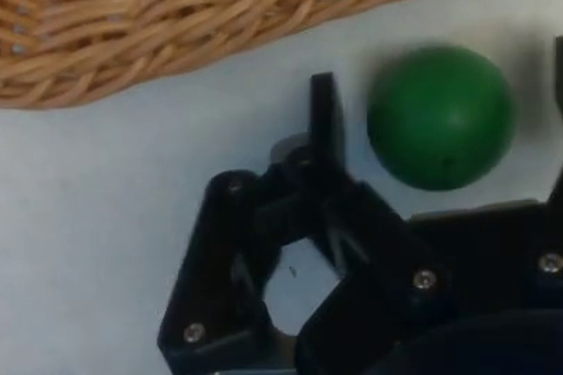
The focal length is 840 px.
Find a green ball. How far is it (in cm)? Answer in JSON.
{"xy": [442, 115], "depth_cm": 23.1}
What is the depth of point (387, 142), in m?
0.242
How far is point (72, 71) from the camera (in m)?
0.203
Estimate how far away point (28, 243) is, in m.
0.305
